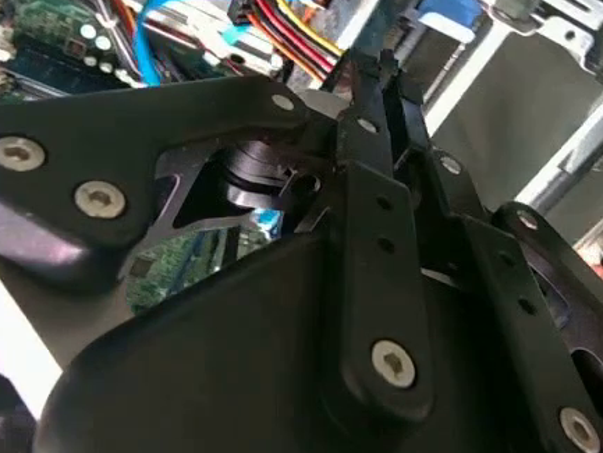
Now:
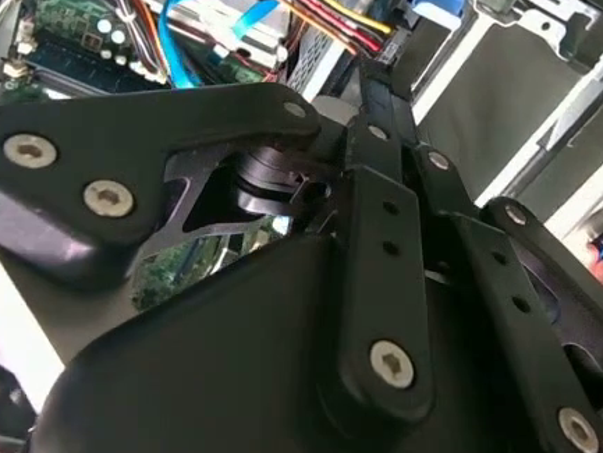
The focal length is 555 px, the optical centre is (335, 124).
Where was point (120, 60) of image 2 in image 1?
[105, 68]
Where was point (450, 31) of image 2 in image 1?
[461, 42]
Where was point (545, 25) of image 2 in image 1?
[569, 34]
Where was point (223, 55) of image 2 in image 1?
[214, 63]
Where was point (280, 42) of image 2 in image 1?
[274, 50]
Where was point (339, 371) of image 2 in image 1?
on the gripper
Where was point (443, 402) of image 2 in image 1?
on the gripper
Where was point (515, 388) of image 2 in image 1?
on the gripper
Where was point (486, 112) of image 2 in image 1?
[498, 124]
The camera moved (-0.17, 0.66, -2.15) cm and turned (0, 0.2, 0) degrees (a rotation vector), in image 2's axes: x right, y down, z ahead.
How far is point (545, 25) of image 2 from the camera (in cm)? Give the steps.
In image 1: (569, 34)
Lens distortion: small
Corrected for the turn = (569, 34) rotated by (0, -0.2, 0) degrees = (567, 34)
Shift in x = 567 - 545 = 22 px
Pixels from centre = 567 - 335 = 232 px
Depth = (focal length · move right - pixels from centre · move ahead) / shift = (555 · (-0.17) - 232 · (-2.15)) / 22 = (-94.35 - (-498.8)) / 22 = 404.45 / 22 = 18.4 cm
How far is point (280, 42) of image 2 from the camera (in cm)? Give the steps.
In image 1: (274, 50)
Lens distortion: small
Corrected for the turn = (274, 50) rotated by (0, -0.2, 0) degrees = (272, 50)
Shift in x = 272 - 280 = -8 px, too small to triangulate
Depth ≈ 28.3 cm
